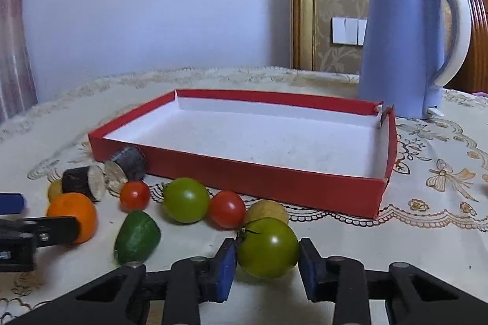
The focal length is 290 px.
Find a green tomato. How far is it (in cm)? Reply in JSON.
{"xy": [186, 197], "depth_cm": 20.3}
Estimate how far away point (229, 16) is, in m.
0.94
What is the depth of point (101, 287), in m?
0.07
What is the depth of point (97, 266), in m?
0.17
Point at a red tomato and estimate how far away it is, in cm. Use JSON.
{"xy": [227, 210], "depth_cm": 20.3}
